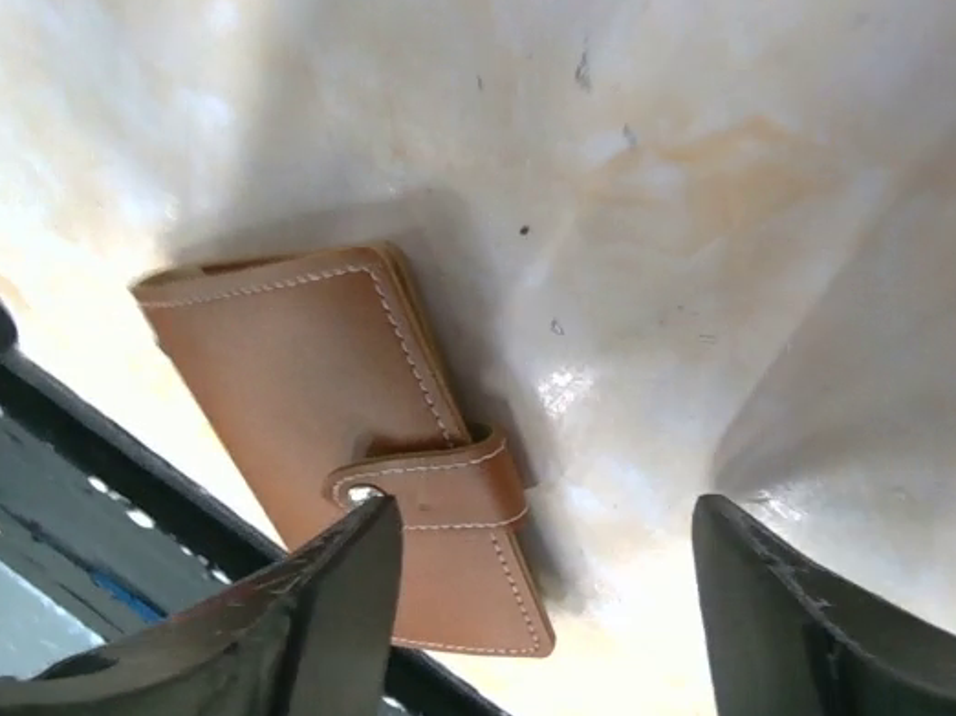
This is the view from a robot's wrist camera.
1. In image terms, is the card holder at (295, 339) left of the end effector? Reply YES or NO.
YES
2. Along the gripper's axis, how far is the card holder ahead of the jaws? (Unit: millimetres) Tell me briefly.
36 mm.
